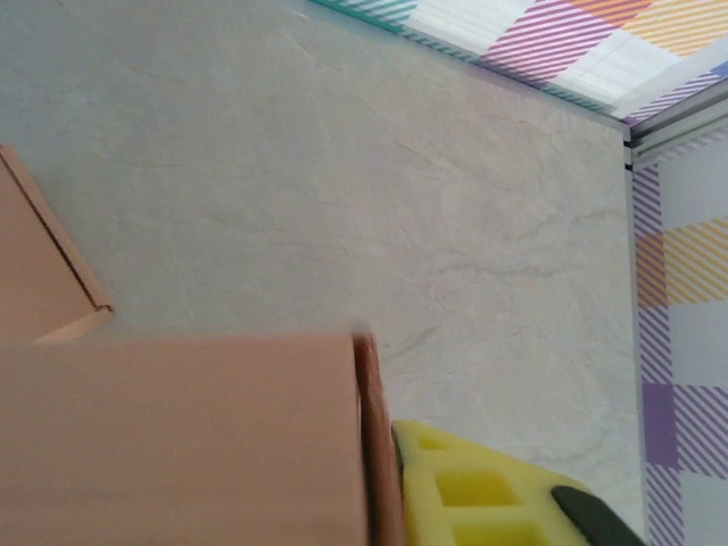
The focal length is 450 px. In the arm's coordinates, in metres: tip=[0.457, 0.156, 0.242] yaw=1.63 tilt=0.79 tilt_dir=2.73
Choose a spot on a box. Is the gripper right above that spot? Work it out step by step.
Box: pixel (54, 300)
Where the gripper would land: (223, 399)
Error right in the picture ≈ -0.093 m
Error up in the picture ≈ 0.053 m
Picture right, in the arm's axes = (cos(yaw), sin(yaw)) = (cos(1.63), sin(1.63)) = (-0.059, 0.998)
Picture up, in the arm's axes = (-sin(yaw), cos(yaw)) = (-0.998, -0.059)
Move = error right × picture right + error up × picture up = -0.093 × (-0.059, 0.998) + 0.053 × (-0.998, -0.059) = (-0.047, -0.096) m
New position = tip + move = (0.457, 0.156) + (-0.047, -0.096) = (0.410, 0.060) m
Distance to move = √((-0.047)² + (-0.096)²) = 0.107 m
Lined up (within 0.02 m)? 0.107 ≥ 0.02, so no
